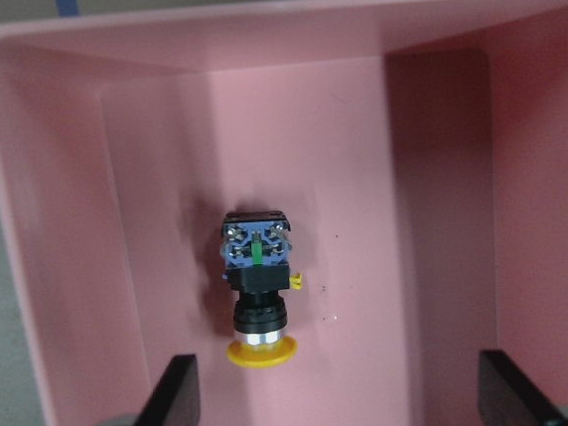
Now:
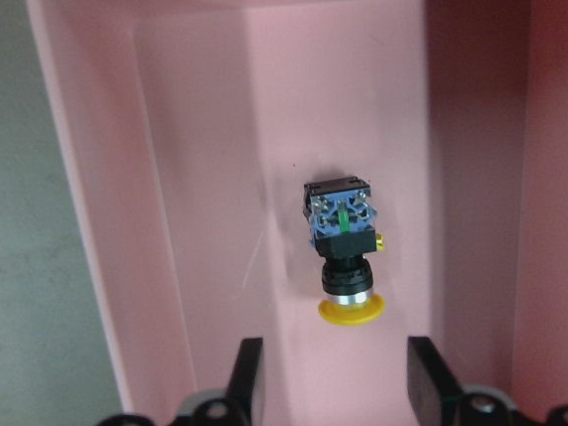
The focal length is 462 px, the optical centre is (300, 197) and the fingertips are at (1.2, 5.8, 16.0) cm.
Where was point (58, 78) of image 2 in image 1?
out of view
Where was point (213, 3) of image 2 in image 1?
[175, 67]
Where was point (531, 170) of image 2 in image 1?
[502, 223]
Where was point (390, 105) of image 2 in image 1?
[354, 160]
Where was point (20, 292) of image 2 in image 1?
out of view
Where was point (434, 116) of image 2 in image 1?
[398, 170]
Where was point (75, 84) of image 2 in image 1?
[19, 144]
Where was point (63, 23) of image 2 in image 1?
[8, 89]
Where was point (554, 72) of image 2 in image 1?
[517, 124]
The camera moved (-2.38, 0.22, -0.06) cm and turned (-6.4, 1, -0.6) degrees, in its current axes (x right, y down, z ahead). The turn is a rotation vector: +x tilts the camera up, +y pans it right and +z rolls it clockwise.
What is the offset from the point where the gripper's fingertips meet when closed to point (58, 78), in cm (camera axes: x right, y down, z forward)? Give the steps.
Same point in image 1: out of view, so can't triangulate
Estimated depth ≈ 14.4 cm
Right of the camera = (x − centre x) × depth ÷ focal length = (58 − 300) × 14.4 ÷ 462 = -7.5 cm
Down from the camera = (y − centre y) × depth ÷ focal length = (78 − 197) × 14.4 ÷ 462 = -3.7 cm
From the fingertips = (right, down, depth) − fingertips = (-7.5, -3.7, 14.4) − (1.2, 5.8, 16.0) = (-8.7, -9.5, -1.6) cm
Between the fingers? no
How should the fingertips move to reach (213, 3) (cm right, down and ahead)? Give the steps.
Same point in image 1: (175, 67)
Lens distortion: small
Corrected for the turn = (175, 67) rotated by (6.4, -1, 0.6) degrees = (163, 7)
Shift in x = 163 − 213 = -50 px
Pixels from centre = 163 − 300 = -137 px
Depth = (focal length × move right − pixels from centre × move ahead) ÷ shift = (462 × (-2.38) − (-137) × (-0.06)) ÷ (-50) = (-1099.56 − 8.22) ÷ (-50) = -1107.78 ÷ (-50) = 22.2 cm
Right of the camera = (x − centre x) × depth ÷ focal length = (213 − 300) × 22.2 ÷ 462 = -4.2 cm
Down from the camera = (y − centre y) × depth ÷ focal length = (3 − 197) × 22.2 ÷ 462 = -9.3 cm
From the fingertips = (right, down, depth) − fingertips = (-4.2, -9.3, 22.2) − (1.2, 5.8, 16.0) = (-5.4, -15.1, 6.2) cm
Between the fingers? no
